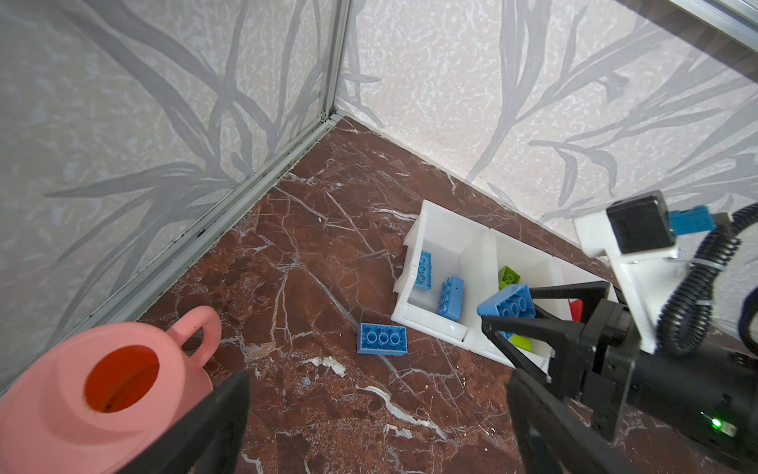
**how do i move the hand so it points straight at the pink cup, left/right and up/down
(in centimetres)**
left by 19.4 cm, then down by 7.1 cm

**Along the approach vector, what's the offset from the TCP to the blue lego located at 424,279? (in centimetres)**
approx. 29.3 cm

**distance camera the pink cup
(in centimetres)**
approx. 16.9 cm

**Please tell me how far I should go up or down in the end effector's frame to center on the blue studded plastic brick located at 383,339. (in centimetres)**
down by 18.8 cm

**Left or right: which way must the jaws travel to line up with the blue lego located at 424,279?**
right

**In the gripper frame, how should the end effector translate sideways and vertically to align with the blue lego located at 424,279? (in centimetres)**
right by 8.1 cm, then down by 16.3 cm

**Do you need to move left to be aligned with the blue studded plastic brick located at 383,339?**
no

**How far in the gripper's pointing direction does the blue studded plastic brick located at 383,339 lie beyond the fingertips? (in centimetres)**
approx. 19.9 cm

